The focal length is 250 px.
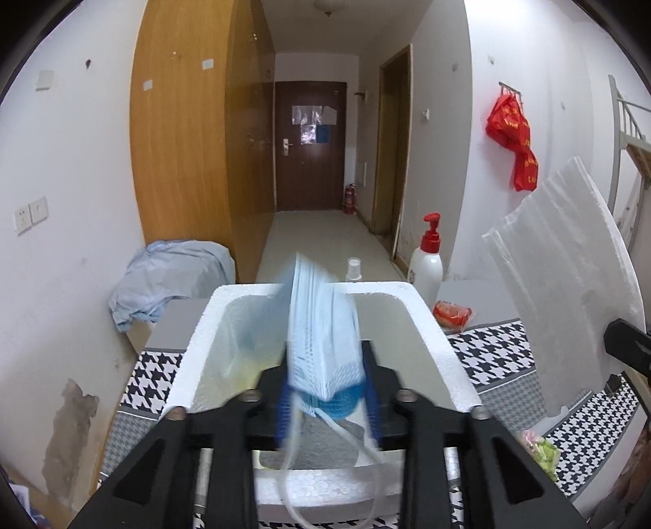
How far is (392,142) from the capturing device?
231.8cm

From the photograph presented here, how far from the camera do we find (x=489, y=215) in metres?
1.26

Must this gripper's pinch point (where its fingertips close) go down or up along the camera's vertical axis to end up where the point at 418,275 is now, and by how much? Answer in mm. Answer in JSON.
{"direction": "up", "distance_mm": 45}

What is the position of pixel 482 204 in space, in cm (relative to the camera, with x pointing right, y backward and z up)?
(91.2, -121.9, 46.0)

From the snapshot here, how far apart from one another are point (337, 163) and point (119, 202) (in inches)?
122.97

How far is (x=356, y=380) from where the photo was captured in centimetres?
9.5

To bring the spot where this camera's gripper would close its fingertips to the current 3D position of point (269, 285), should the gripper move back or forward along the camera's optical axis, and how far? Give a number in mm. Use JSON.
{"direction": "forward", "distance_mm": 86}

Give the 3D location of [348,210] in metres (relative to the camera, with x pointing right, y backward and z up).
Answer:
(0.321, -3.611, 1.076)

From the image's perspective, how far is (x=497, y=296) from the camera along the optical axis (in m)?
0.49

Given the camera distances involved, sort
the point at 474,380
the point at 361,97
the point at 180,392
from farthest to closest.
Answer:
the point at 361,97
the point at 474,380
the point at 180,392

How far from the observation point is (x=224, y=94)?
88.9cm

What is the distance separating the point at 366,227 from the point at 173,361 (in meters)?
3.03

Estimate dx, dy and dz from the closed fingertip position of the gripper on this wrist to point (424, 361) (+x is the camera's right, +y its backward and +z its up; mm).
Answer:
(66, -25, -18)

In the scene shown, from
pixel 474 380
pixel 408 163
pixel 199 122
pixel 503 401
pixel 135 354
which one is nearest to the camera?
pixel 503 401

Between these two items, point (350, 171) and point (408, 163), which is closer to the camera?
point (408, 163)

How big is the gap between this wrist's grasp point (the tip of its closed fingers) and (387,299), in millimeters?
97

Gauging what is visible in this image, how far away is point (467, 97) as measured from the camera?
92.9 cm

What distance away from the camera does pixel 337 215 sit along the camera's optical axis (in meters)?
3.55

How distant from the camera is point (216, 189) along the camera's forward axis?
1.14 meters

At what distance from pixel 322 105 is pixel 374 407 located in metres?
3.88

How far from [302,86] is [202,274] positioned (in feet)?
10.74

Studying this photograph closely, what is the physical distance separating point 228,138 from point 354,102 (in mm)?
2810

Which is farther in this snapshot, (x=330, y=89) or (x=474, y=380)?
(x=330, y=89)

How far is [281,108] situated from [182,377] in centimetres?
381.5

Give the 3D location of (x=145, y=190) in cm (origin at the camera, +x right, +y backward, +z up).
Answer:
(-102.0, -106.5, 51.9)

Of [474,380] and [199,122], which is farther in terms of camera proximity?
[199,122]

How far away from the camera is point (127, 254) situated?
103.6cm
